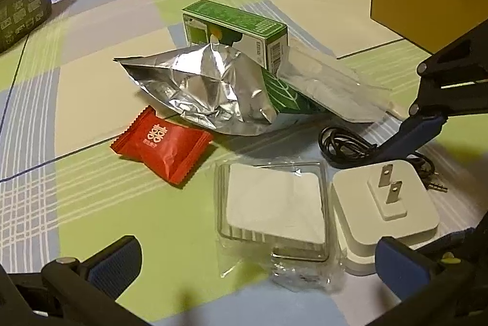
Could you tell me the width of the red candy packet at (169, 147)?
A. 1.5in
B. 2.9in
A.

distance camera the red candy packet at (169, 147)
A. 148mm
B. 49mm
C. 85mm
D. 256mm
D.

